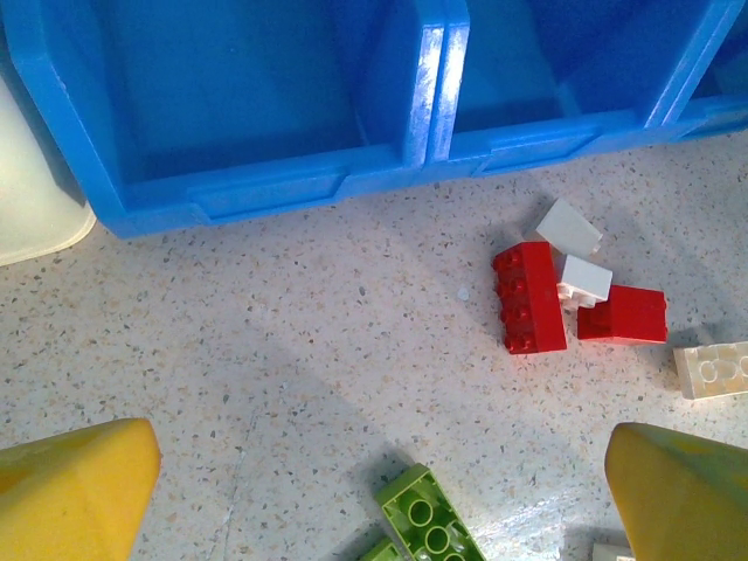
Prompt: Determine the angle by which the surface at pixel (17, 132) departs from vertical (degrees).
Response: 3 degrees

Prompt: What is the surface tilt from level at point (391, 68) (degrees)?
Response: 89 degrees

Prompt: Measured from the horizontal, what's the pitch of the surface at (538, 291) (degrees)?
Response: 3 degrees

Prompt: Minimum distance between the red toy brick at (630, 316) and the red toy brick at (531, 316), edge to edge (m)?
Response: 0.030 meters

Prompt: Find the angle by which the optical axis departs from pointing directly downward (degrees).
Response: 17 degrees

